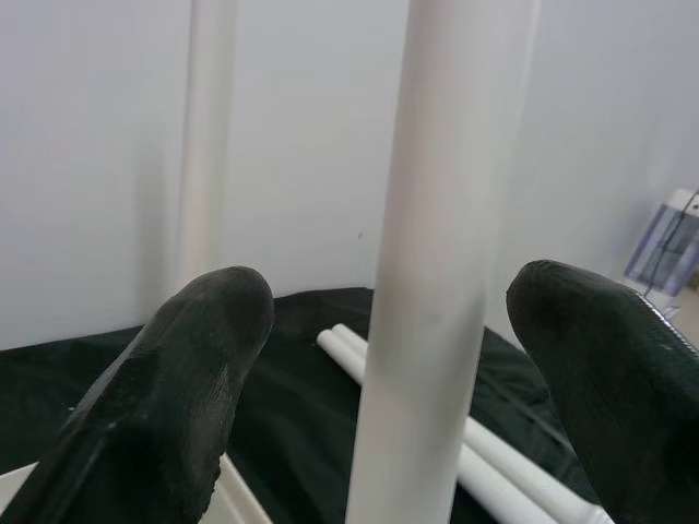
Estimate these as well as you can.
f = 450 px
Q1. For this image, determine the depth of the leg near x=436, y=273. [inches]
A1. About 3.7 inches

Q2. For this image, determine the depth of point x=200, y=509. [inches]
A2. About 2.6 inches

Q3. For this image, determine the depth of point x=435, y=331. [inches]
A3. About 3.8 inches

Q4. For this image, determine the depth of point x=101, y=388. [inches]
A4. About 2.3 inches

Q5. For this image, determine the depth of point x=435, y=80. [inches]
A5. About 3.5 inches

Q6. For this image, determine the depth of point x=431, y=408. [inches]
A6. About 4.0 inches

